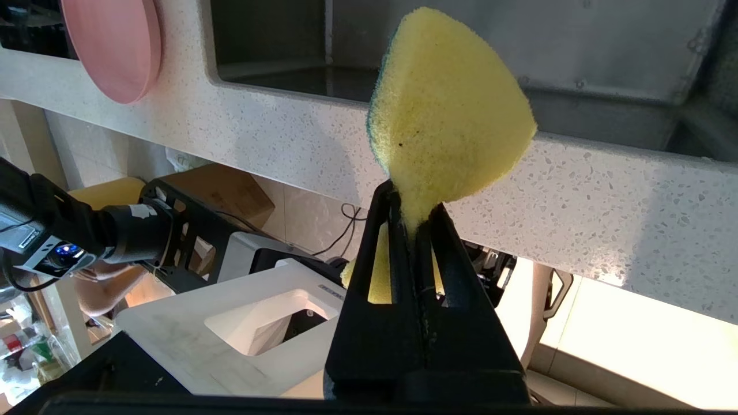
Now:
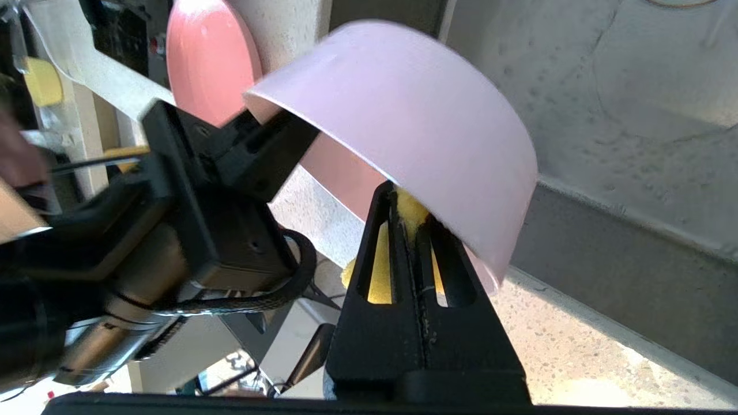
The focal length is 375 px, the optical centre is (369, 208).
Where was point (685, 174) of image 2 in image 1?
[547, 33]
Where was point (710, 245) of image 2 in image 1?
[580, 89]
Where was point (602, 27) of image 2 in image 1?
out of view
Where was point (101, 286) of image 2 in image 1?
out of view
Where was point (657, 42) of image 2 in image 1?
out of view
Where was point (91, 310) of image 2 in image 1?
out of view
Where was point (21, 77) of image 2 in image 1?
out of view
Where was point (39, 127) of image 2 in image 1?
out of view
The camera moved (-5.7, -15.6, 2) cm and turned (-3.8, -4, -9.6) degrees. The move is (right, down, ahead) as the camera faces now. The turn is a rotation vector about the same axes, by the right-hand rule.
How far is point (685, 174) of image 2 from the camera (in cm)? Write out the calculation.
In image 1: (547, 33)
Lens distortion: small
Without the rotation = (547, 33) rotated by (3.8, 4, 9.6) degrees = (618, 31)
Parallax in y = 31 - 174 = -143 px
Pixels from centre = 31 - 208 = -177 px
Depth = (focal length × move down - pixels from centre × move ahead) / parallax = (375 × (-15.6) - (-177) × 2) / (-143) = (-5850 - (-354)) / (-143) = -5496 / (-143) = 38.4 cm
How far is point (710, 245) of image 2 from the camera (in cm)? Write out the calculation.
In image 1: (580, 89)
Lens distortion: small
Without the rotation = (580, 89) rotated by (3.8, 4, 9.6) degrees = (641, 97)
Parallax in y = 97 - 245 = -148 px
Pixels from centre = 97 - 208 = -111 px
Depth = (focal length × move down - pixels from centre × move ahead) / parallax = (375 × (-15.6) - (-111) × 2) / (-148) = (-5850 - (-222)) / (-148) = -5628 / (-148) = 38.0 cm
